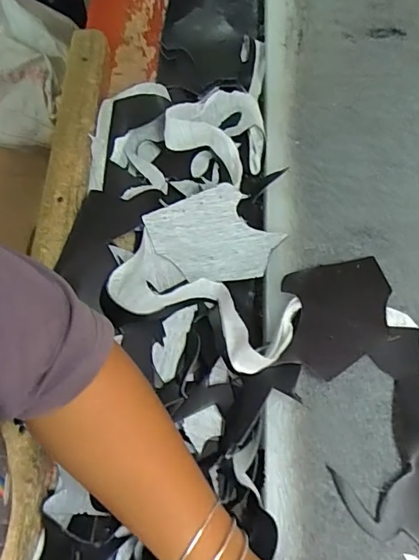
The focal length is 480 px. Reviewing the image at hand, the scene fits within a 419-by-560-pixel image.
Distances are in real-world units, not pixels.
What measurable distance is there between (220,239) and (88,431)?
0.815 feet

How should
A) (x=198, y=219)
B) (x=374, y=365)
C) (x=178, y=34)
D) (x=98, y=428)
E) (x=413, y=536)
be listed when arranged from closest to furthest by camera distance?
(x=98, y=428)
(x=413, y=536)
(x=374, y=365)
(x=198, y=219)
(x=178, y=34)

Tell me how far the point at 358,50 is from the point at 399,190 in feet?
0.680

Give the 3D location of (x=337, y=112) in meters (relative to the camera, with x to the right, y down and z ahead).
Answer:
(0.147, -0.193, 0.557)

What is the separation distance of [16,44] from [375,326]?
1.409 m

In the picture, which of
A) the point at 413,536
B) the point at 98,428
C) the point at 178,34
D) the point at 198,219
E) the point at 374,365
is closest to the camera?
the point at 98,428

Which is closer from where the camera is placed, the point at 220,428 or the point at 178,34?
the point at 220,428

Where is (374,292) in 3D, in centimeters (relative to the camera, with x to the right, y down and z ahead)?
(16.2, 1.2, 47.3)

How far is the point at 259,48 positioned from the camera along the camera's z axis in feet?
2.100

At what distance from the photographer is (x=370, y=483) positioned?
0.405 meters

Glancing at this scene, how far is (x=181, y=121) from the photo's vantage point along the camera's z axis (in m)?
0.500

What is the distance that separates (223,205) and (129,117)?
5.95 inches

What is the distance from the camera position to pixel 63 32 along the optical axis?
4.877 ft

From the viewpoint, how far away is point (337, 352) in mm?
443

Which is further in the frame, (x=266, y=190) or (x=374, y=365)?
(x=266, y=190)

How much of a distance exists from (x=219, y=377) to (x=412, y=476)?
181 mm

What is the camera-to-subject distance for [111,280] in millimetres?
446

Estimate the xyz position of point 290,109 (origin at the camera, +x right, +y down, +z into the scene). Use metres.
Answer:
(0.095, -0.200, 0.565)

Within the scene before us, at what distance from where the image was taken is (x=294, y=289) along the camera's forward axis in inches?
18.24

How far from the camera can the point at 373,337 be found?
1.482 feet

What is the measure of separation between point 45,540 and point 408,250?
1.421 ft

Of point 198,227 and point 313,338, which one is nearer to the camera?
point 313,338

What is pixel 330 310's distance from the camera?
0.457m
